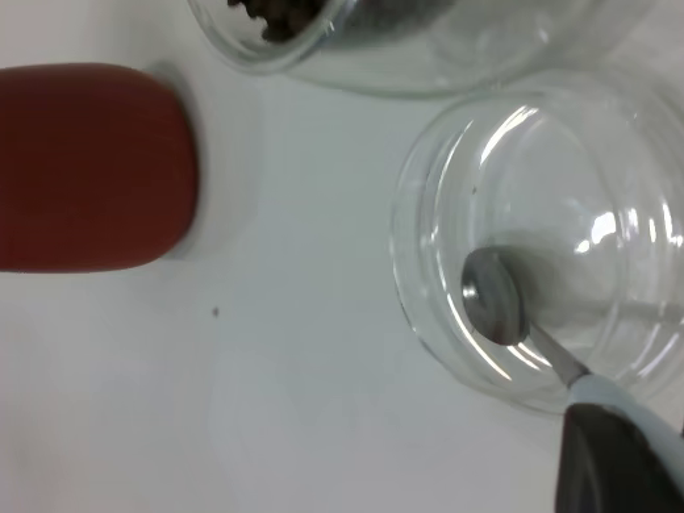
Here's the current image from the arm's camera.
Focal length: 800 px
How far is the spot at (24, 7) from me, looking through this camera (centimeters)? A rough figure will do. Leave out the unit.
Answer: 51
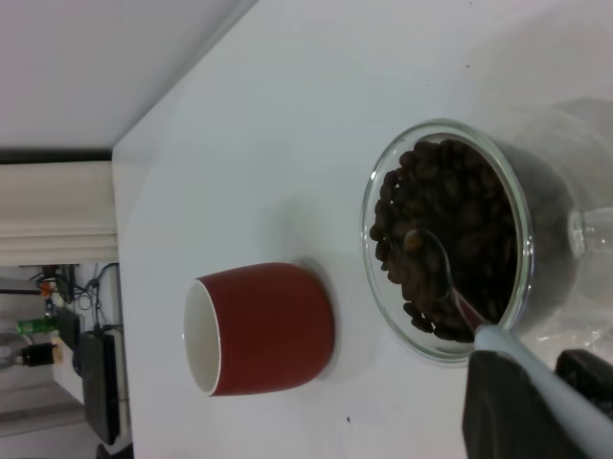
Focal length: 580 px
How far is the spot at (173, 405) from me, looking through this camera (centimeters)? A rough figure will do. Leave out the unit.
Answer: 77
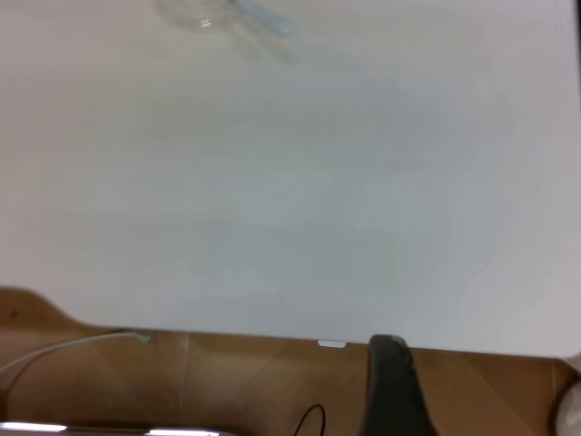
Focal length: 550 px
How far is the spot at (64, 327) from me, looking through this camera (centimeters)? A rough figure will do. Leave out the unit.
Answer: 43
